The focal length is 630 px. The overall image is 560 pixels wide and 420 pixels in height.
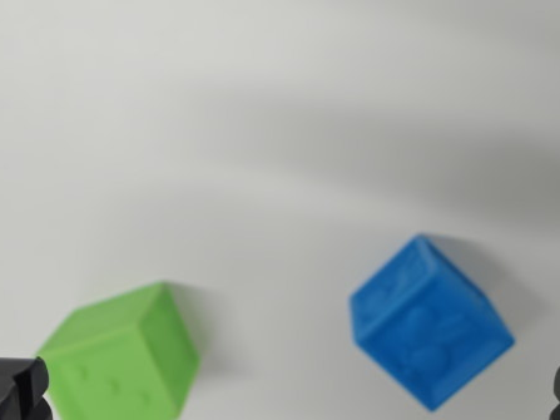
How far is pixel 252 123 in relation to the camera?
323mm

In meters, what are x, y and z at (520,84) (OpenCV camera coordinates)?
(0.119, -0.062, 0.310)

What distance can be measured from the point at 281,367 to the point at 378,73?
170 mm

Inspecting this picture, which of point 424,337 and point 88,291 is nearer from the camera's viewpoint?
point 424,337

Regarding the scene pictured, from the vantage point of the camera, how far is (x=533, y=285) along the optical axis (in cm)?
33.7

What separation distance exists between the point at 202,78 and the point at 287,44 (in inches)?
1.79

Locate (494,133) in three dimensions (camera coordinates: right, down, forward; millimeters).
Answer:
(109, -39, 317)

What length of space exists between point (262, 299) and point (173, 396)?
0.070m

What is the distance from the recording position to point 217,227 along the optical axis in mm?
338

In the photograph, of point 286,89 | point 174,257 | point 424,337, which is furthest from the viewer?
point 174,257

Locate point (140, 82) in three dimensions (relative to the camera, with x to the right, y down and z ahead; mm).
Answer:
(-69, -63, 320)

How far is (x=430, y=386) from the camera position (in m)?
0.299

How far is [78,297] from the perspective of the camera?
35.3cm

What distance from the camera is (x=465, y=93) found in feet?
1.026

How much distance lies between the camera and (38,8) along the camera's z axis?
12.35 inches

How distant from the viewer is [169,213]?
0.337 meters

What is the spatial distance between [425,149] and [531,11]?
82 mm

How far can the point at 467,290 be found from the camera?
0.302 metres

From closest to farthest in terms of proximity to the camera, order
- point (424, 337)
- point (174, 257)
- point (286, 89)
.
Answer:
point (424, 337)
point (286, 89)
point (174, 257)

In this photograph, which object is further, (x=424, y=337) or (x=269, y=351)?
(x=269, y=351)

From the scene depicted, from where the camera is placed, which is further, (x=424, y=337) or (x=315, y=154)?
(x=315, y=154)

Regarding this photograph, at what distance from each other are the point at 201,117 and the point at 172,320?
108 millimetres

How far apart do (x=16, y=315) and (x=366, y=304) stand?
0.626 feet
